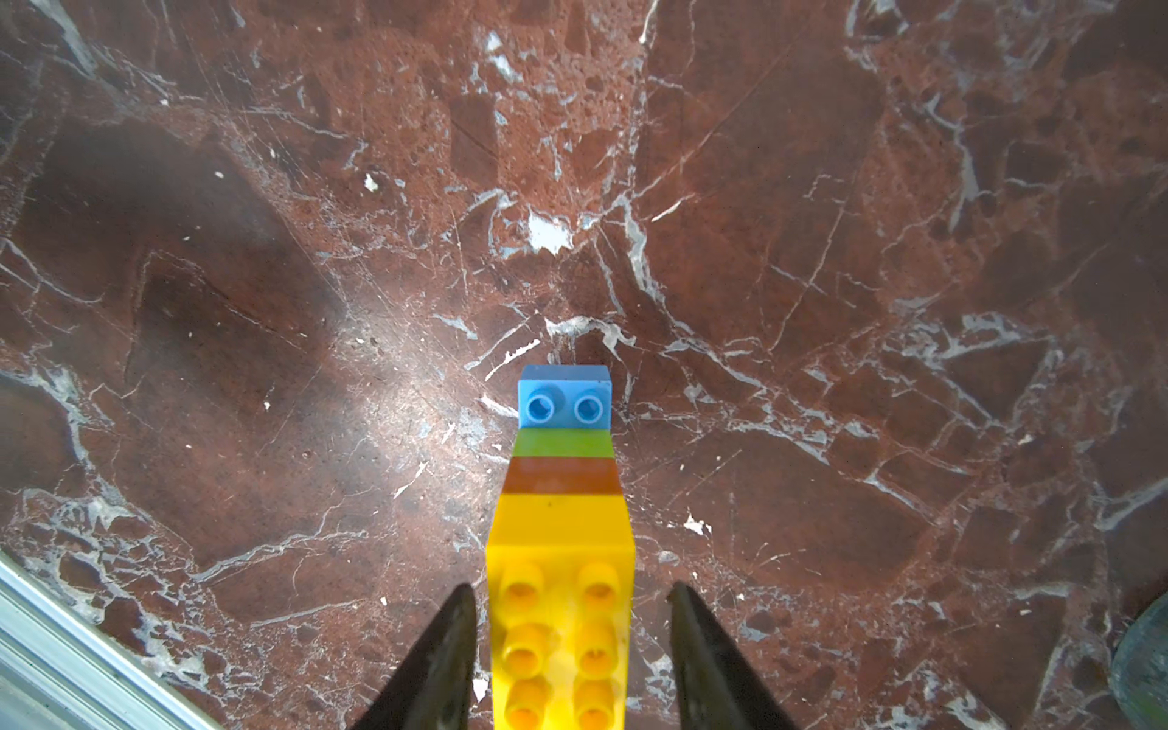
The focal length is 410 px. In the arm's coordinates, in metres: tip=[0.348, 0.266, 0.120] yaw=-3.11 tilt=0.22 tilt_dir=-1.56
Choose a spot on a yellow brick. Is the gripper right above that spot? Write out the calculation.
Yellow brick: pixel (561, 551)
Spot straight below the gripper: (573, 602)
Gap right in the image ≈ -0.003 m
Gap up in the image ≈ 0.015 m
Image right, in the arm's axes = (cos(yaw), sin(yaw)) = (cos(-3.11), sin(-3.11)) = (-1.000, -0.032)
Image up, in the arm's axes = (-sin(yaw), cos(yaw)) = (0.032, -1.000)
Move = gap right * image right + gap up * image up = -0.003 * (-1.000, -0.032) + 0.015 * (0.032, -1.000) = (0.003, -0.015) m
Target = tip + move = (0.348, 0.266) + (0.003, -0.015) = (0.351, 0.251) m
Distance to move = sqrt(0.003^2 + (-0.015)^2) = 0.015 m
Lined up (within 0.02 m)? 0.015 < 0.02, so yes
